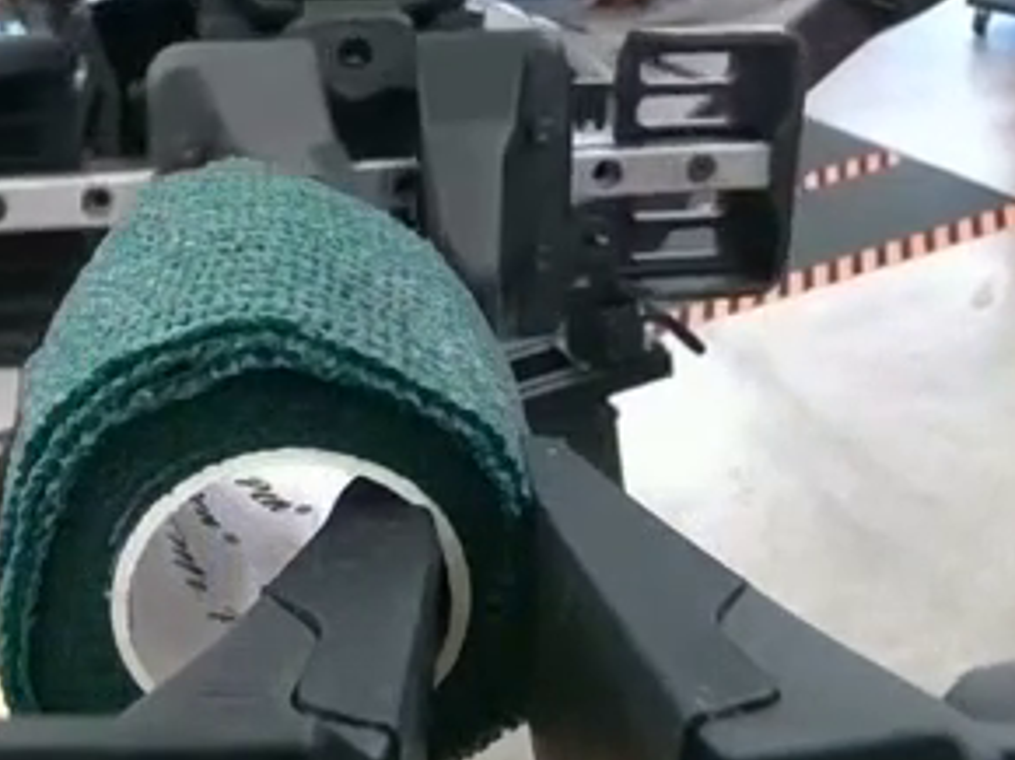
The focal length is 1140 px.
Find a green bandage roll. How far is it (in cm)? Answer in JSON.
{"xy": [271, 365], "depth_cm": 9.3}
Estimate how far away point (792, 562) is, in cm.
181.1
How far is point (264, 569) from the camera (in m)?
0.10
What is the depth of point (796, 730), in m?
0.06
